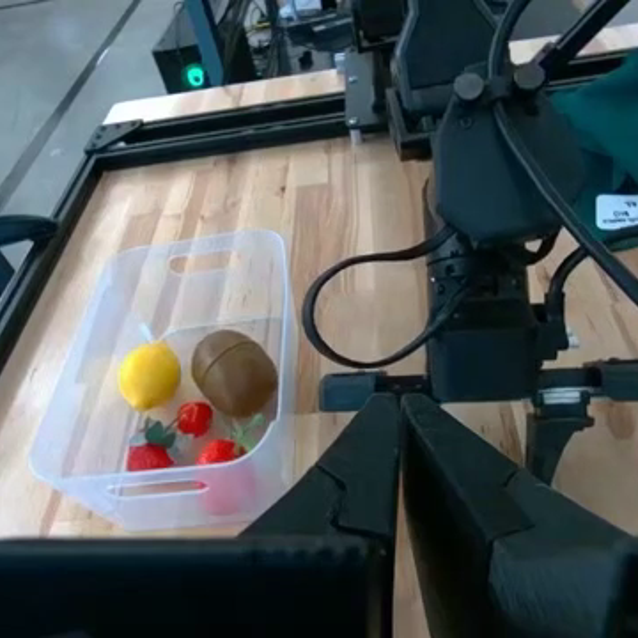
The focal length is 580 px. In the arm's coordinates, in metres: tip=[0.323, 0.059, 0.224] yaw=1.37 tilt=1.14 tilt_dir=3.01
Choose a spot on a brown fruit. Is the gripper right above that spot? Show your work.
Brown fruit: at (231, 365)
Where the gripper would land: below the picture
Error right in the picture ≈ -0.130 m
Error up in the picture ≈ 0.198 m
Picture right, in the arm's axes = (cos(yaw), sin(yaw)) = (cos(1.37), sin(1.37)) = (0.199, 0.980)
Picture up, in the arm's axes = (-sin(yaw), cos(yaw)) = (-0.980, 0.199)
Move = error right × picture right + error up × picture up = -0.130 × (0.199, 0.980) + 0.198 × (-0.980, 0.199) = (-0.220, -0.088) m
Target = tip + move = (0.323, 0.059) + (-0.220, -0.088) = (0.103, -0.029) m
Distance to move = √((-0.220)² + (-0.088)²) = 0.237 m
Lined up (within 0.02 m)? 0.237 ≥ 0.02, so no
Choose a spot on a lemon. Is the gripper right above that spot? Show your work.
Lemon: at (151, 365)
Where the gripper would land: below the picture
Error right in the picture ≈ -0.198 m
Error up in the picture ≈ 0.217 m
Picture right, in the arm's axes = (cos(yaw), sin(yaw)) = (cos(1.37), sin(1.37)) = (0.199, 0.980)
Picture up, in the arm's axes = (-sin(yaw), cos(yaw)) = (-0.980, 0.199)
Move = error right × picture right + error up × picture up = -0.198 × (0.199, 0.980) + 0.217 × (-0.980, 0.199) = (-0.252, -0.151) m
Target = tip + move = (0.323, 0.059) + (-0.252, -0.151) = (0.071, -0.092) m
Distance to move = √((-0.252)² + (-0.151)²) = 0.294 m
Lined up (within 0.02 m)? 0.294 ≥ 0.02, so no
